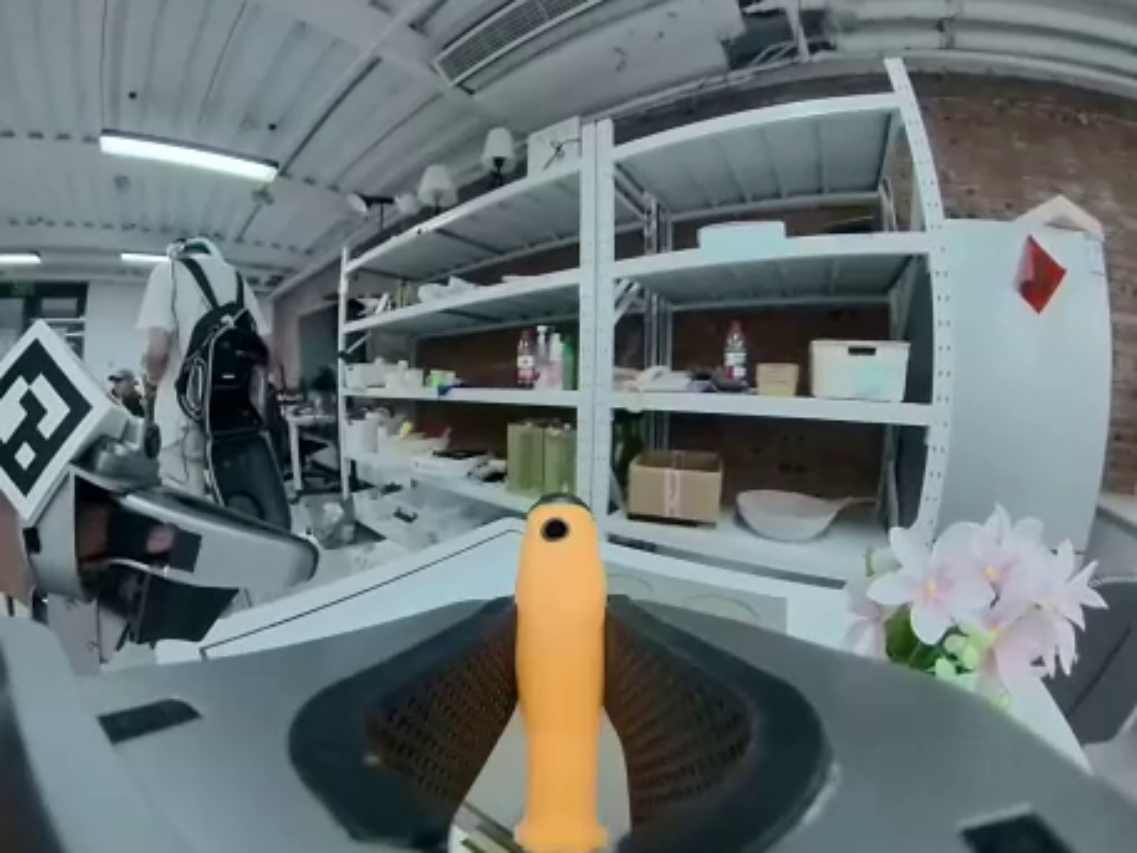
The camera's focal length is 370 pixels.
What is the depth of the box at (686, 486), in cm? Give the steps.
True size: about 27.1 cm
Edge pixels: (630, 483), (719, 489)
Apparent size = sqrt((719 - 630)^2 + (489 - 483)^2) = 89 px
Distance = focal length * true size / apparent size = 370 * 27.1 / 89 = 112.7 cm
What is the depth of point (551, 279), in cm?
129.3
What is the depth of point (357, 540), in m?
2.235
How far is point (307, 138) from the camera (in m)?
2.063
